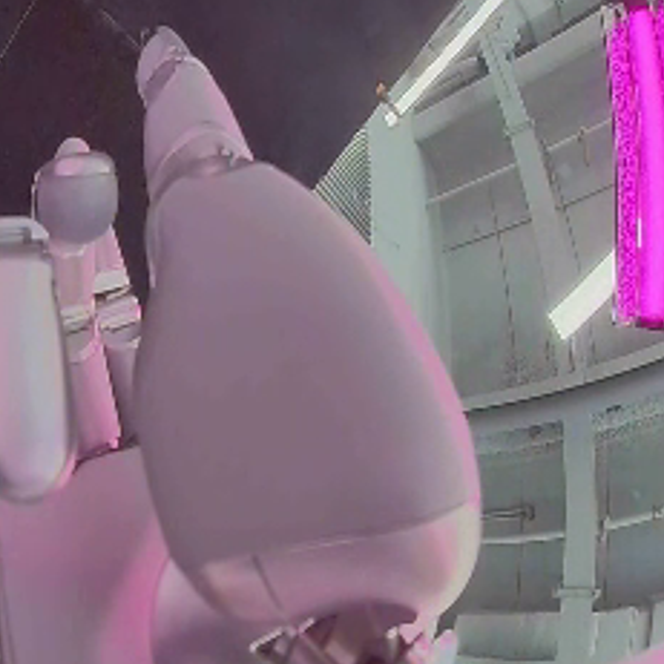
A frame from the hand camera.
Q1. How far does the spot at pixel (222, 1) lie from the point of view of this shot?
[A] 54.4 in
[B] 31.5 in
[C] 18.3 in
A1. [B]

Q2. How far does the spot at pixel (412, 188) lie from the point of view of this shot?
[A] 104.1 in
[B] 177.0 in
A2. [A]

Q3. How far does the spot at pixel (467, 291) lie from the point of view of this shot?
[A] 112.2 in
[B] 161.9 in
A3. [A]

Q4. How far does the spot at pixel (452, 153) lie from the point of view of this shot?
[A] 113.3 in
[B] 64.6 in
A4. [A]

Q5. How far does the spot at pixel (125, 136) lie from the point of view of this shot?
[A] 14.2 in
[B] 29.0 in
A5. [B]

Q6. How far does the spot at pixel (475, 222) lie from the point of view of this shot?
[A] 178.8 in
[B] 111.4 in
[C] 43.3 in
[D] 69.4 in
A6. [B]

